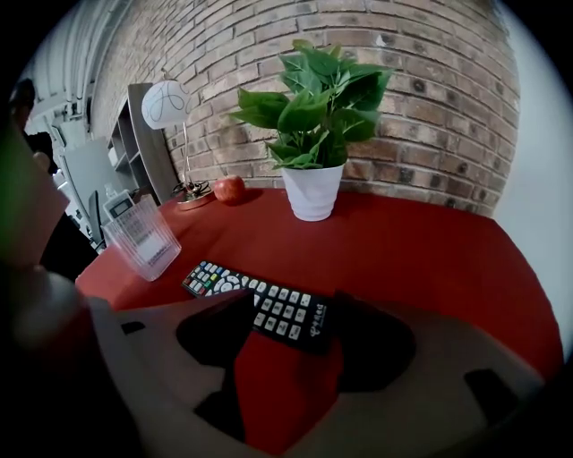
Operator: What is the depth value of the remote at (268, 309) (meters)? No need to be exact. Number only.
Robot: 0.11
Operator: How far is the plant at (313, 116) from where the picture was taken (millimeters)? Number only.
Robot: 138
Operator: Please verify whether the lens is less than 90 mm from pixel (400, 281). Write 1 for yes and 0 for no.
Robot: 0
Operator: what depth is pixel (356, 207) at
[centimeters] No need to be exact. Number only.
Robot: 28
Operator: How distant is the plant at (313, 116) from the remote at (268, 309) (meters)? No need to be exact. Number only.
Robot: 0.22
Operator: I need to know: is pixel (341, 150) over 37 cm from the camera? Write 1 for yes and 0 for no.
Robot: 0
